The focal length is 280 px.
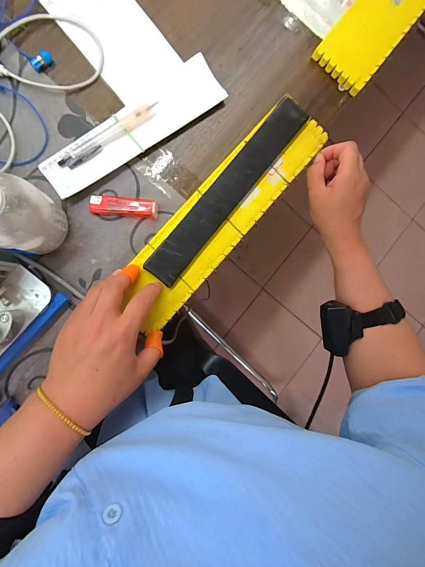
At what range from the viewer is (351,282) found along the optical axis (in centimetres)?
38.5

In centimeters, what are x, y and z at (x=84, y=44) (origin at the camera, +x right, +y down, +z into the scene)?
(-15.6, -29.2, 34.8)

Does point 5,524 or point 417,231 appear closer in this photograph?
point 5,524

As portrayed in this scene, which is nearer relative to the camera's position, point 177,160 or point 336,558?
point 336,558

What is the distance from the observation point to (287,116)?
1.175 ft

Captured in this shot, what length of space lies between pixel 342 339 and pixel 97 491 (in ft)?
1.036

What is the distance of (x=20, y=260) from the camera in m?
0.320

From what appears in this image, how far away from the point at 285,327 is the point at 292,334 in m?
0.036

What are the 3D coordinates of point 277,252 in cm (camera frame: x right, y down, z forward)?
(23.6, -11.2, 103.2)

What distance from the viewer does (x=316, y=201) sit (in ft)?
1.241

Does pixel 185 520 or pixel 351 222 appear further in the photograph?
pixel 351 222

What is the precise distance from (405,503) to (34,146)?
48.7 centimetres

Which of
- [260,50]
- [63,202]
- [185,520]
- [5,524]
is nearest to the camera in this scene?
[185,520]

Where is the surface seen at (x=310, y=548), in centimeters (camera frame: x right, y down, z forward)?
(6.2, 16.7, 18.0)

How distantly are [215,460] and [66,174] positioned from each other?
34.5 cm

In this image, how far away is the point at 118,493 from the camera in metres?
0.219

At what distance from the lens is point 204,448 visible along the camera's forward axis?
24.2cm

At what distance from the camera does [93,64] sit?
13.76 inches

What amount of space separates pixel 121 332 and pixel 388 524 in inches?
9.82

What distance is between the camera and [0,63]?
0.336 metres

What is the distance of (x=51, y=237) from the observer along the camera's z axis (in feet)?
0.985

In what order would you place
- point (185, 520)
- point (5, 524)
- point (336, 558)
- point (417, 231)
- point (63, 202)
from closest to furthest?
1. point (336, 558)
2. point (185, 520)
3. point (5, 524)
4. point (63, 202)
5. point (417, 231)

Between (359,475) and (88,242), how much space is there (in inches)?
13.87
